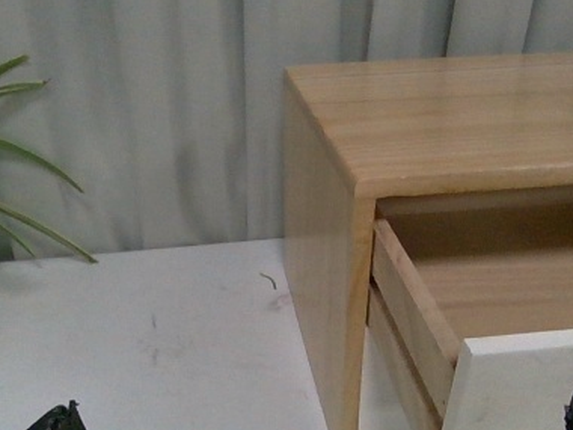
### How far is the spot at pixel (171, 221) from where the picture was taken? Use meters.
0.636

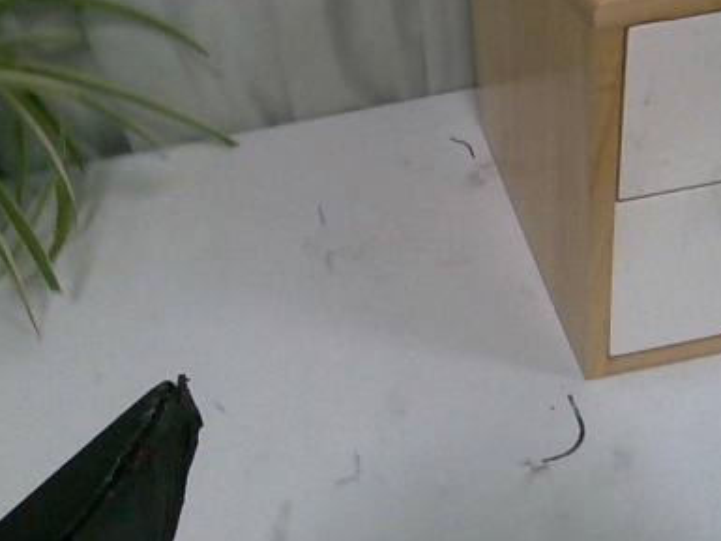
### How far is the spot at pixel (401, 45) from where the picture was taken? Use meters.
0.581

